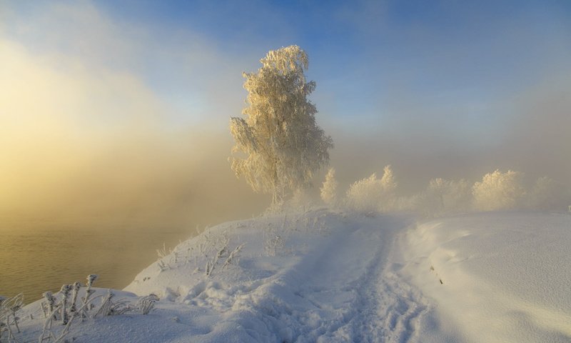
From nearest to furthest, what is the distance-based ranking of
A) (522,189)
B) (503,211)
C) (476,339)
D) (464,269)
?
1. (476,339)
2. (464,269)
3. (503,211)
4. (522,189)

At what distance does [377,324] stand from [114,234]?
67.6ft

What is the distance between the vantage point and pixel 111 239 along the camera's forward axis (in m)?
17.9

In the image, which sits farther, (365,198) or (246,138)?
(365,198)

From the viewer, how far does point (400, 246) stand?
1101cm

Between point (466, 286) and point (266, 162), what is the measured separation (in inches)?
540

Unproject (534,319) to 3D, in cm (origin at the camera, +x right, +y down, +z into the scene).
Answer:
(311, 184, 353)

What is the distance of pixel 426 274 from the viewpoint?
6.73m

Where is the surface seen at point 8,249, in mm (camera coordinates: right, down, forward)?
(-13100, 3668, 13352)

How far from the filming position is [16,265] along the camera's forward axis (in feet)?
35.7

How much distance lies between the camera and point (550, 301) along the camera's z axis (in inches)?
146

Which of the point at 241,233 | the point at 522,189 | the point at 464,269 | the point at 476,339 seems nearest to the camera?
the point at 476,339

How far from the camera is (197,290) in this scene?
5586 millimetres

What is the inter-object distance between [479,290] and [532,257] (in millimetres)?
1480

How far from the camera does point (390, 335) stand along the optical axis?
4.26 meters

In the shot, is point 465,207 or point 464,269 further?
point 465,207

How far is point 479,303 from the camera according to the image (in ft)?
14.3

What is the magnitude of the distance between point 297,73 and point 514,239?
13.9 metres

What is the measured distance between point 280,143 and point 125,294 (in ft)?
42.2

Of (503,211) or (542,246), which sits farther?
(503,211)

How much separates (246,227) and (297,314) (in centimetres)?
710

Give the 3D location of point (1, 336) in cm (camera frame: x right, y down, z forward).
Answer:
(-275, 160, 274)

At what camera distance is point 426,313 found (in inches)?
188
